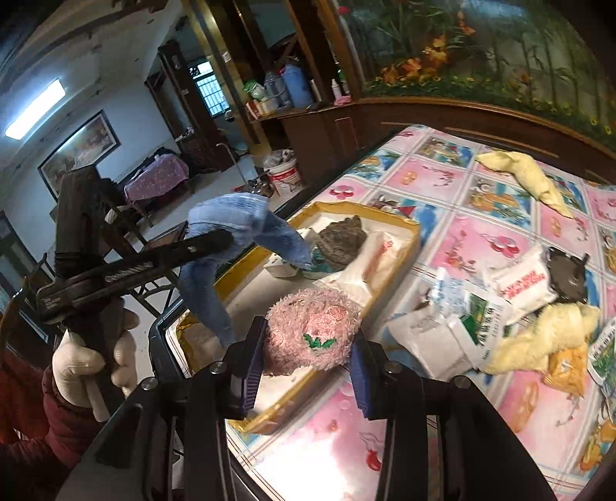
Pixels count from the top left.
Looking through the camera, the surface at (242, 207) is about 20cm away.
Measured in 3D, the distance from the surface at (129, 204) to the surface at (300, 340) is 403cm.
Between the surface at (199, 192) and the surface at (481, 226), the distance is 356cm.
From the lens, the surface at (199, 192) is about 317cm away.
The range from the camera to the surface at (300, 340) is 11cm.
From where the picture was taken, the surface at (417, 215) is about 33cm away.
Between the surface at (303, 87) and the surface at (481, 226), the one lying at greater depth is the surface at (303, 87).
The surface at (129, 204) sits 290cm from the camera.
